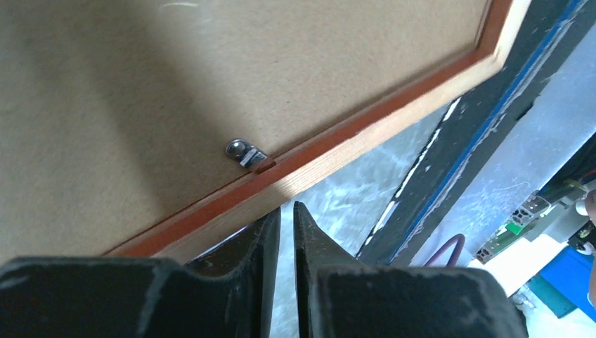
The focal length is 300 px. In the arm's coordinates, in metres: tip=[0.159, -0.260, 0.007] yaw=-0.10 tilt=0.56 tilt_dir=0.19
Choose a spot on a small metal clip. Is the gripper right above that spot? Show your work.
Small metal clip: at (242, 151)
Going straight down, the gripper lands at: (284, 206)
Gap right in the image ≈ -0.019 m
Gap up in the image ≈ 0.044 m
Image right, in the arm's axes = (cos(yaw), sin(yaw)) = (cos(-0.10), sin(-0.10)) = (0.995, -0.100)
Image up, in the arm's axes = (-sin(yaw), cos(yaw)) = (0.100, 0.995)
Move = gap right · image right + gap up · image up = -0.019 · (0.995, -0.100) + 0.044 · (0.100, 0.995) = (-0.015, 0.046) m
Goal = tip + move = (0.159, -0.260) + (-0.015, 0.046) = (0.144, -0.214) m
Length of the move = √((-0.015)² + 0.046²) = 0.048 m
Lined up (within 0.02 m)? 0.048 ≥ 0.02, so no
